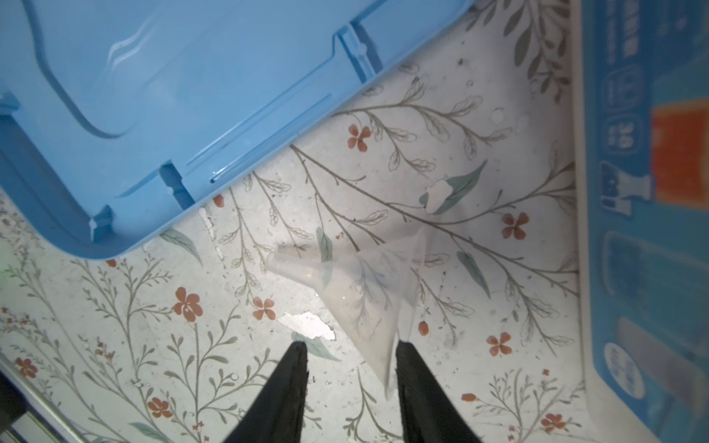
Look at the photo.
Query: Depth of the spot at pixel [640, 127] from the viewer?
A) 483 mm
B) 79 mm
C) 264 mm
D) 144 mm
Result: B
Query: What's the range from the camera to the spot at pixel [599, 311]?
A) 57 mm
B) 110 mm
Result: B
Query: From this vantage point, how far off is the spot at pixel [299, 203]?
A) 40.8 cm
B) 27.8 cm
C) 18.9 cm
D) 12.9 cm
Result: D
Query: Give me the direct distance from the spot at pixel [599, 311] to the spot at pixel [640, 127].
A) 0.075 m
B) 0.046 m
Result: A
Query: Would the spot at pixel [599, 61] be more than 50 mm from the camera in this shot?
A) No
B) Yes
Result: B
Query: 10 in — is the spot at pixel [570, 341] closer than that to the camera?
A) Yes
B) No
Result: A
